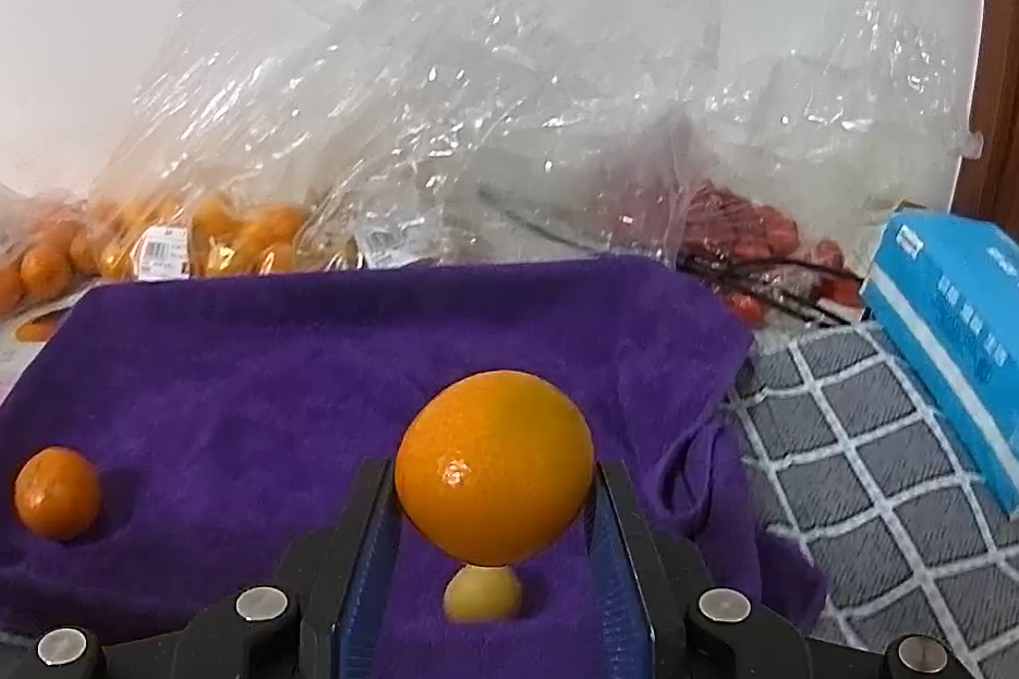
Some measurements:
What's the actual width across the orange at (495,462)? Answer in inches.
1.3 in
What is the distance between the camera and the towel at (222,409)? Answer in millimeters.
312 mm
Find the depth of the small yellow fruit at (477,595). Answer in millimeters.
204 mm
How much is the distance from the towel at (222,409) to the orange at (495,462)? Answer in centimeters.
25.1 cm
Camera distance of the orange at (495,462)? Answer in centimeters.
10.2 cm
